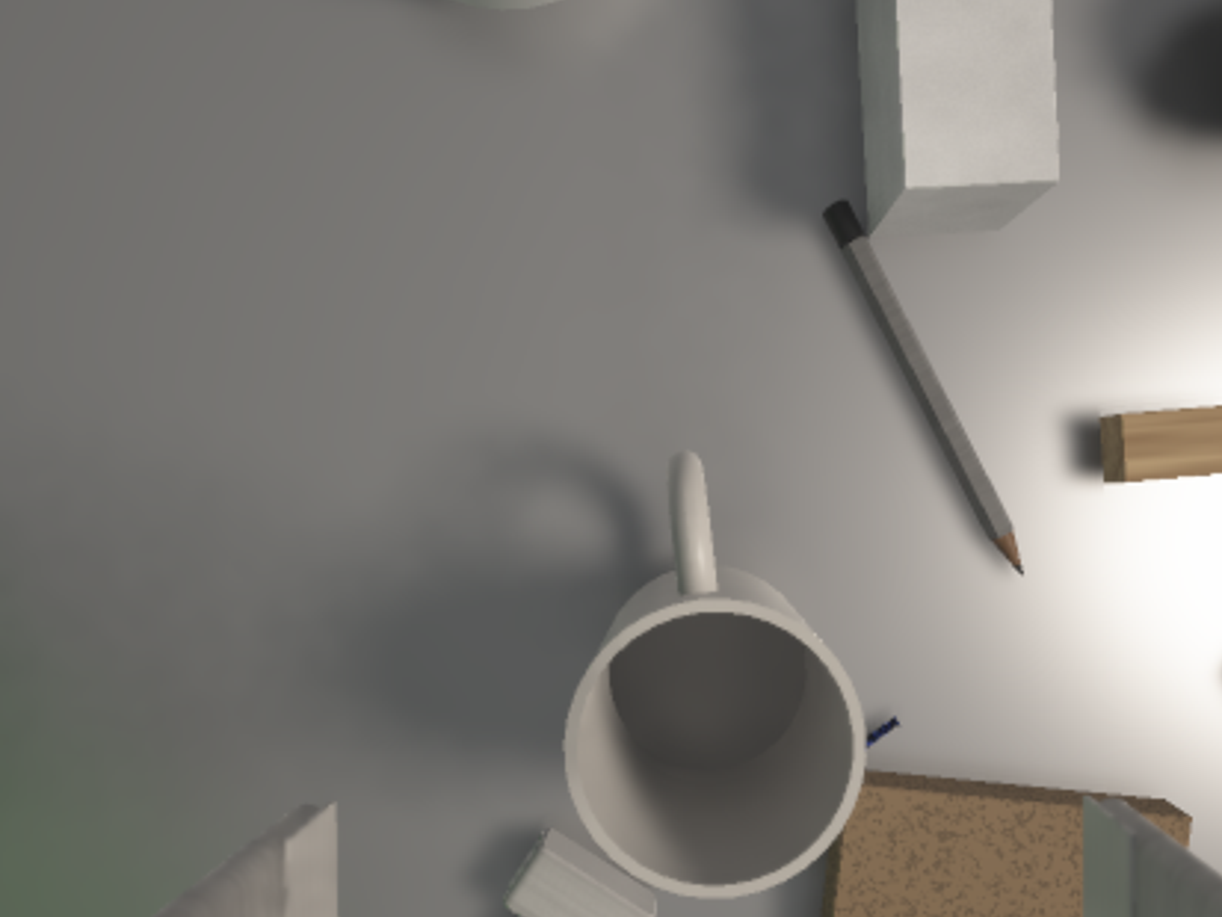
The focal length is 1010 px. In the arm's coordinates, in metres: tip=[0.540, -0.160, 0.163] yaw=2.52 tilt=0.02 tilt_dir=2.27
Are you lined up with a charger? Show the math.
Charger: pixel (575, 909)
Spot straight below the gripper: (698, 654)
Offset right in the image ~ -0.039 m
Offset up in the image ~ -0.078 m
Image right, in the arm's axes = (cos(yaw), sin(yaw)) = (cos(2.52), sin(2.52)) = (-0.813, 0.582)
Image up, in the arm's axes = (-sin(yaw), cos(yaw)) = (-0.582, -0.813)
Move = offset right * image right + offset up * image up = -0.039 * (-0.813, 0.582) + (-0.078) * (-0.582, -0.813) = (0.077, 0.041) m
Target = tip + move = (0.540, -0.160) + (0.077, 0.041) = (0.617, -0.119) m
Distance to move = sqrt(0.077**2 + 0.041**2) = 0.087 m
Lined up (within 0.02 m)? 0.087 >= 0.02, so no
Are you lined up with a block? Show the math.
Block: pixel (1190, 442)
Spot straight below the gripper: (698, 654)
Offset right in the image ~ 0.158 m
Offset up in the image ~ 0.069 m
Image right, in the arm's axes = (cos(yaw), sin(yaw)) = (cos(2.52), sin(2.52)) = (-0.813, 0.582)
Image up, in the arm's axes = (-sin(yaw), cos(yaw)) = (-0.582, -0.813)
Move = offset right * image right + offset up * image up = 0.158 * (-0.813, 0.582) + 0.069 * (-0.582, -0.813) = (-0.169, 0.036) m
Target = tip + move = (0.540, -0.160) + (-0.169, 0.036) = (0.371, -0.124) m
Distance to move = sqrt((-0.169)**2 + 0.036**2) = 0.173 m
Lined up (within 0.02 m)? 0.173 >= 0.02, so no
